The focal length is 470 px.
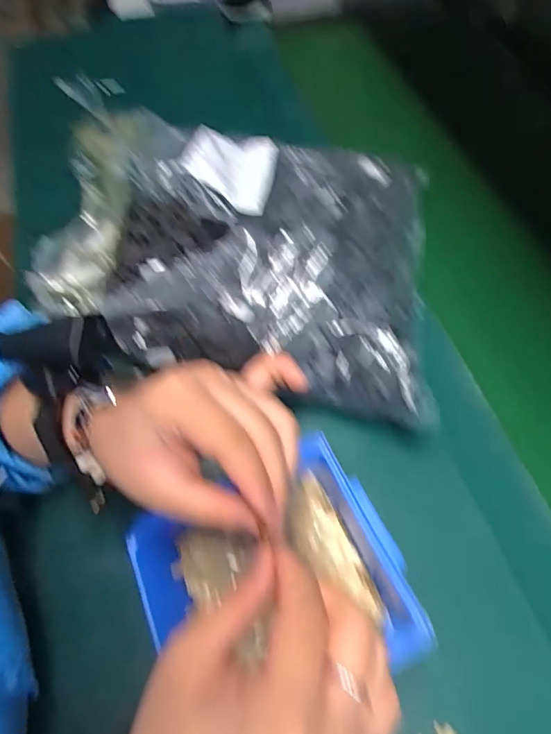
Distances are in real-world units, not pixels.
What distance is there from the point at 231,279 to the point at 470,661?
0.963ft

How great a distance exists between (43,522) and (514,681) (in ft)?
1.072

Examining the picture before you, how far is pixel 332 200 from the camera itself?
34.8 centimetres

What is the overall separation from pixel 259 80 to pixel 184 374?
2.046ft

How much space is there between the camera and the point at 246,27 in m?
0.639

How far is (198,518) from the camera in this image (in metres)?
0.226

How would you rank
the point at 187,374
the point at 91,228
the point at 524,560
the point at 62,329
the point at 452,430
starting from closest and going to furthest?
the point at 187,374
the point at 62,329
the point at 524,560
the point at 452,430
the point at 91,228

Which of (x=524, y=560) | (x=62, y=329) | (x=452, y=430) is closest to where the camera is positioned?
(x=62, y=329)

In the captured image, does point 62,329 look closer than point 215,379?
No

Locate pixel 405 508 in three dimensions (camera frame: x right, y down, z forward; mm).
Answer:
(95, 103, 340)

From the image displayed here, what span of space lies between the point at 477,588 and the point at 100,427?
26.3cm

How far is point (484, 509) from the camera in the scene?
321mm

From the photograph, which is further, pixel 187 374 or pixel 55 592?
pixel 55 592

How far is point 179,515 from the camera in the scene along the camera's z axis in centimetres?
22.9

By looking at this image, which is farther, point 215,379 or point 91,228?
point 91,228

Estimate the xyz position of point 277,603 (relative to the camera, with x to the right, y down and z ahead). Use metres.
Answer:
(0.001, 0.093, 0.183)

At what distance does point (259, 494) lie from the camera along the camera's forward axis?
207mm

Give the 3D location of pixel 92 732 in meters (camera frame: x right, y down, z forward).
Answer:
(-0.104, 0.207, 0.264)

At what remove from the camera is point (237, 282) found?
32.7 centimetres

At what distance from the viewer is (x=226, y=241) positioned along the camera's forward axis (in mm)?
319

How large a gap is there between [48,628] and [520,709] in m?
0.294

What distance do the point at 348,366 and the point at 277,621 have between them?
186mm

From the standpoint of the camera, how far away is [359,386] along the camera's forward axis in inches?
12.99
